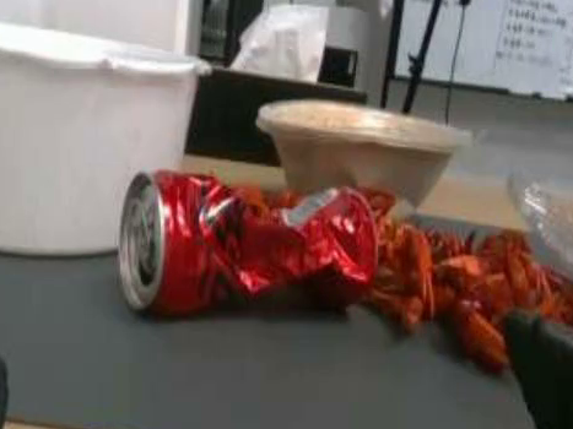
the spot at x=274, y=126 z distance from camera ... 46.2 cm
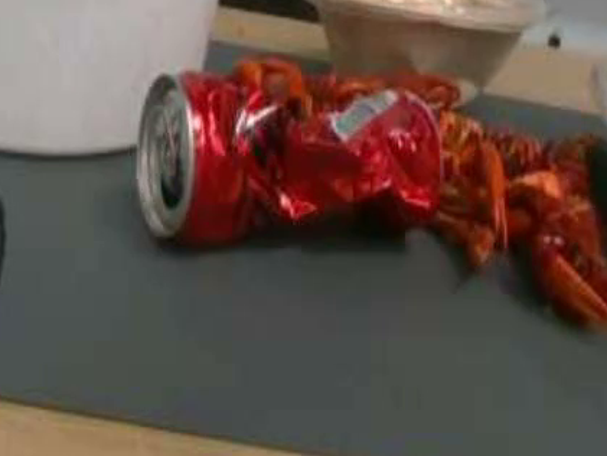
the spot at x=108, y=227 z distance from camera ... 28.9 cm
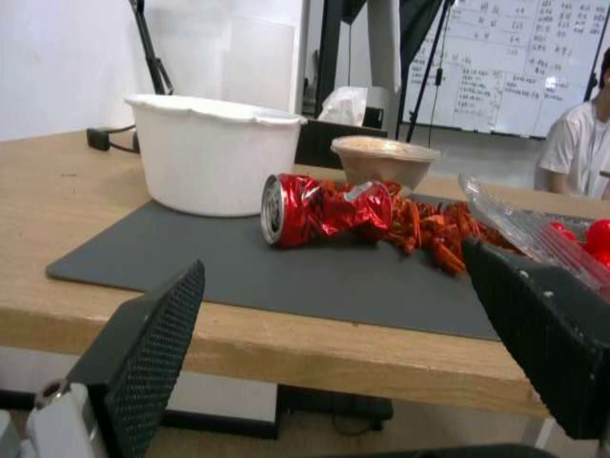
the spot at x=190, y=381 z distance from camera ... 105.1 cm
